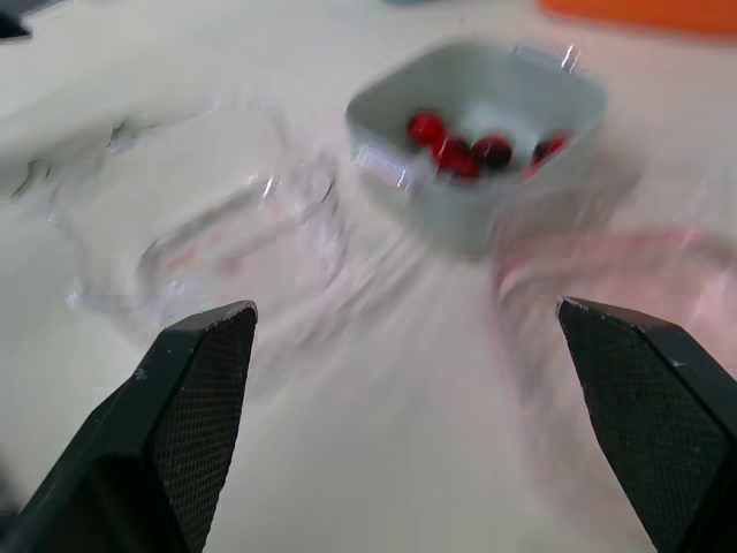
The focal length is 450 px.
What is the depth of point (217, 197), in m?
0.361
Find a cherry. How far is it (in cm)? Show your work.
Location: (426, 127)
Edges: (411, 138), (438, 118)
Apparent size = √((438 − 411)² + (138 − 118)²) = 34 px
Actual size ≈ 2.7 cm
Distance from the camera = focal length × actual size / apparent size = 450 × 2.7 / 34 = 35.7 cm
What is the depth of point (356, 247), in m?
0.306
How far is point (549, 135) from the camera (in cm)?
33.8
